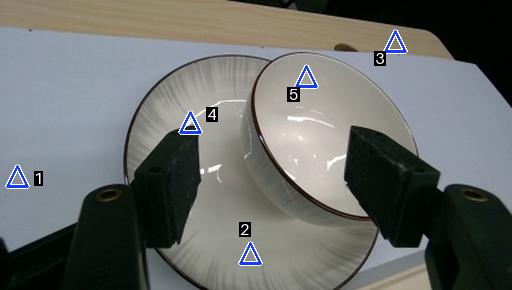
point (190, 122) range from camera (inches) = 7.8
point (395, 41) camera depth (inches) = 16.8
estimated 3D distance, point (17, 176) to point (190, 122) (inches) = 4.3
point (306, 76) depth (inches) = 7.3
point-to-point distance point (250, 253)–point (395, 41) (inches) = 16.6
